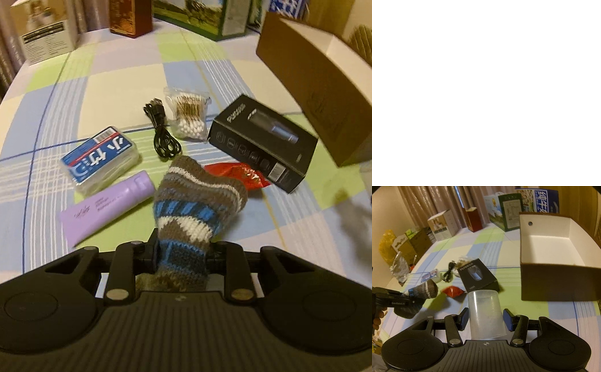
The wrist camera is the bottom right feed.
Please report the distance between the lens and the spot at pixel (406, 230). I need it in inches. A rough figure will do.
54
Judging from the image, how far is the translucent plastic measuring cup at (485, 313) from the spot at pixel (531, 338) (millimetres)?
132
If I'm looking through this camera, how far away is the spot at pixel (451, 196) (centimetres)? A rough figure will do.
105
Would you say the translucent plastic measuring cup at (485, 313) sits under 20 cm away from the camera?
yep
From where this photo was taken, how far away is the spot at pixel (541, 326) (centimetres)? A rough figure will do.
7
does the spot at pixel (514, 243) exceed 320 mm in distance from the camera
yep
